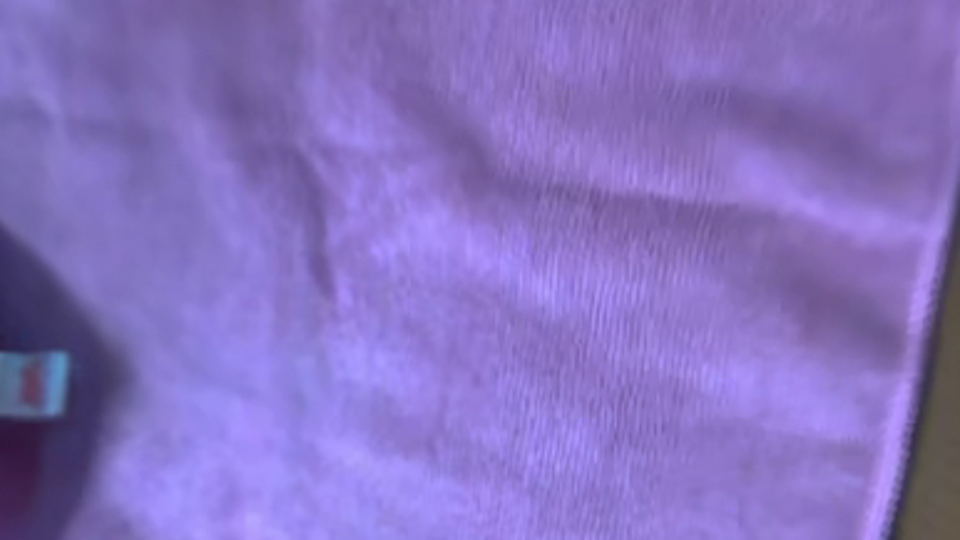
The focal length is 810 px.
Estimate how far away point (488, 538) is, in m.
0.220
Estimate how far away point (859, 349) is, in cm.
18.9
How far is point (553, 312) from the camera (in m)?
0.207
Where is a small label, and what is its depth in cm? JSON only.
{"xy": [26, 381], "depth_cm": 25.4}
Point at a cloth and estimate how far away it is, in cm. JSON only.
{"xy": [473, 270], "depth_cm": 21.2}
